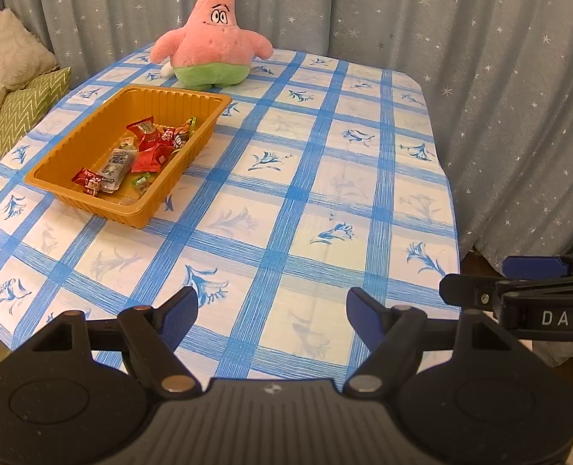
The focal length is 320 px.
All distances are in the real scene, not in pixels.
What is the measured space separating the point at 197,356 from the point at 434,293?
10.25 inches

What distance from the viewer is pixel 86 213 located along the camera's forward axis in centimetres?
36.9

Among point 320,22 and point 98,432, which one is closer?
point 98,432

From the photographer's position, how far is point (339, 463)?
4.2 cm

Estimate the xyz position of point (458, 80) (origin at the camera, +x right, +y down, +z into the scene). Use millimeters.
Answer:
(513, -437, 766)

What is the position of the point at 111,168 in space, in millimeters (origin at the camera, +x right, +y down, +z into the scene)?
(-246, -89, 395)

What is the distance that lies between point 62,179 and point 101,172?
6.4 cm

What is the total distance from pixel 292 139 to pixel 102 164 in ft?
1.004

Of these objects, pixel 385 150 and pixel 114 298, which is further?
pixel 385 150

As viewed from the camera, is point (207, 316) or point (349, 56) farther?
point (349, 56)

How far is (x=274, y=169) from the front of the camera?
1.468 feet

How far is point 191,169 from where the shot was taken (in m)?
0.436

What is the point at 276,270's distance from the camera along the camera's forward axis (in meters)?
0.342

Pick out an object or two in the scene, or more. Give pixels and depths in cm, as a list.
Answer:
- plush star (212, 38): 49.2 cm
- orange tray (67, 149): 37.3 cm

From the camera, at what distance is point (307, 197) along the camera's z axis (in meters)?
0.416

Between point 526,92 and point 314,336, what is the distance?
0.926 meters

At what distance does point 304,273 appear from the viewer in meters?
0.343

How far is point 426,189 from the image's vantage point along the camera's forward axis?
444 mm
